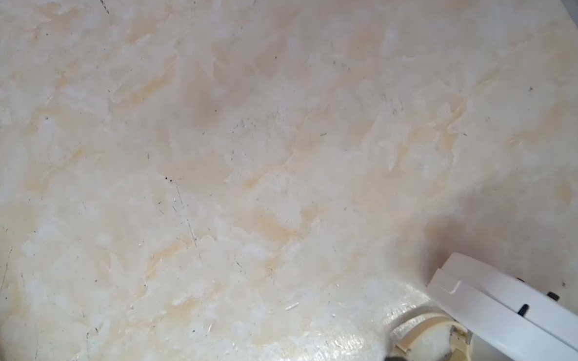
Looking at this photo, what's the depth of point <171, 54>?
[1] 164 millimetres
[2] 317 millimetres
[2]

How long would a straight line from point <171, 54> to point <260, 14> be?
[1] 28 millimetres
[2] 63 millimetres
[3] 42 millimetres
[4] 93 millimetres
[4]

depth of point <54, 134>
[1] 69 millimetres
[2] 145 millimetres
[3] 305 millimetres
[3]

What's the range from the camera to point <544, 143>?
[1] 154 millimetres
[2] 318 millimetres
[2]

